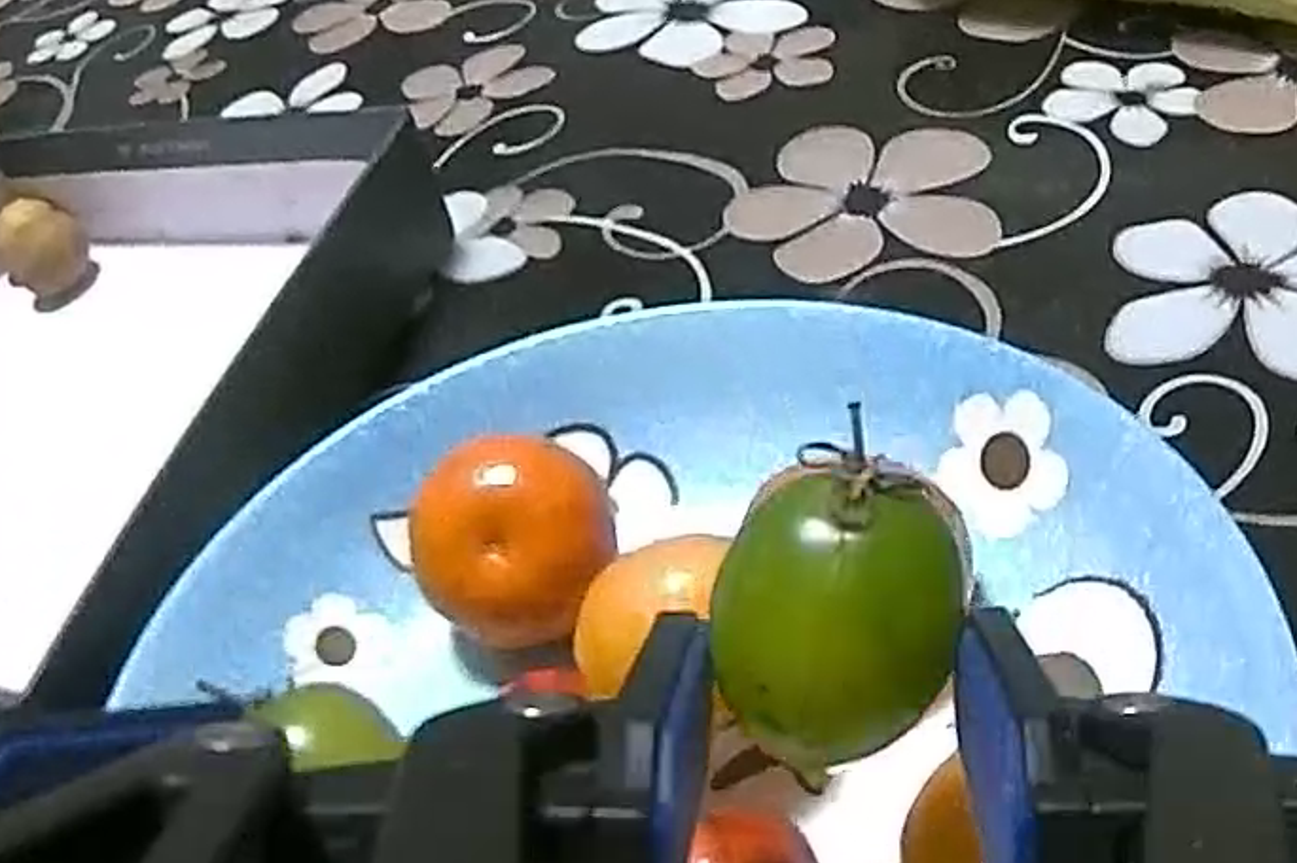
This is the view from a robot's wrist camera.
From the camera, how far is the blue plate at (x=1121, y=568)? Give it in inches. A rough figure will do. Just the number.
9

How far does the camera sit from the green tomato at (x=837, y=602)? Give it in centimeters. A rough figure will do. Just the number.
13

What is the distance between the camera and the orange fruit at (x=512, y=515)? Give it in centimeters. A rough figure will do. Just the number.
24

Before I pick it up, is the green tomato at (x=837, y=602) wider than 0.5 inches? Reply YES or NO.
YES

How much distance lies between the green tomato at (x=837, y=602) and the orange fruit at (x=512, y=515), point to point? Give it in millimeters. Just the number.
125

